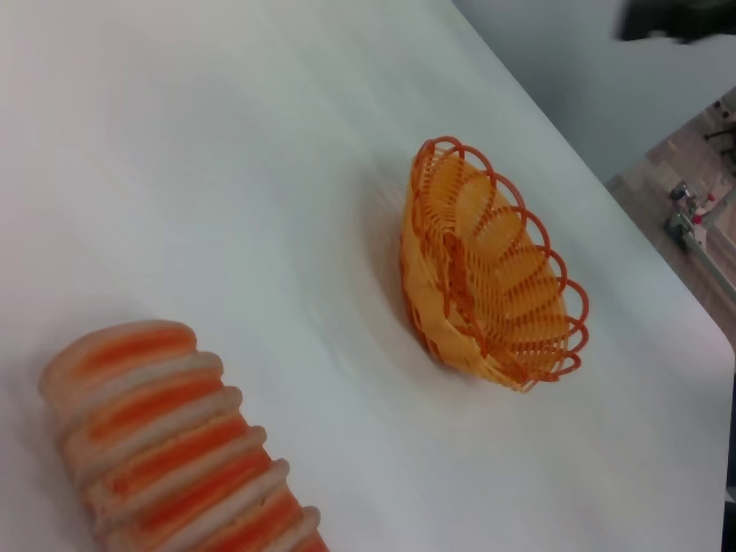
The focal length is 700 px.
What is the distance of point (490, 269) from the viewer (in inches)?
18.62

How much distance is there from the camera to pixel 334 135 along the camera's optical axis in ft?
1.565

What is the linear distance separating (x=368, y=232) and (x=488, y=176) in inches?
3.94

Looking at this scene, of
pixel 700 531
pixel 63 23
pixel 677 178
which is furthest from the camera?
pixel 677 178

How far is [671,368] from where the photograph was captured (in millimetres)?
631

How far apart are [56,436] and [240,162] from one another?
0.665 feet

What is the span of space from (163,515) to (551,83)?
0.735 meters

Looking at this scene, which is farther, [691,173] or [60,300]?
[691,173]

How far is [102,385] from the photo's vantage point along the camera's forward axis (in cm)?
23.7

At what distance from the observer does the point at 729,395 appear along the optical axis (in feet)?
2.259

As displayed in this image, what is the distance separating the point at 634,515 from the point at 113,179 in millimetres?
380

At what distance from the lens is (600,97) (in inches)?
32.16

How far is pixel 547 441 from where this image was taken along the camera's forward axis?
17.54 inches

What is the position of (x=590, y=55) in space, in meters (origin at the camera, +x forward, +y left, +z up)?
(0.802, -0.261, 0.254)

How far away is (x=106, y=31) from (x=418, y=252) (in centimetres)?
20.9

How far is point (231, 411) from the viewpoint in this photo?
0.267 m

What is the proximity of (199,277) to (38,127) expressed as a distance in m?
0.099

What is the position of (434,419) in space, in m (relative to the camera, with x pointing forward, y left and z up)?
(0.387, -0.041, -0.077)

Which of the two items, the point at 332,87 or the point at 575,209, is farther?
the point at 575,209

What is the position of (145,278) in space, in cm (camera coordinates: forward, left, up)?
(31.5, 9.6, 0.0)

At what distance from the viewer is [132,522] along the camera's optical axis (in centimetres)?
22.9

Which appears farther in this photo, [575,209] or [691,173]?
[691,173]

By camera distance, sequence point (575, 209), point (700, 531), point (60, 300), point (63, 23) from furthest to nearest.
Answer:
point (575, 209)
point (700, 531)
point (63, 23)
point (60, 300)
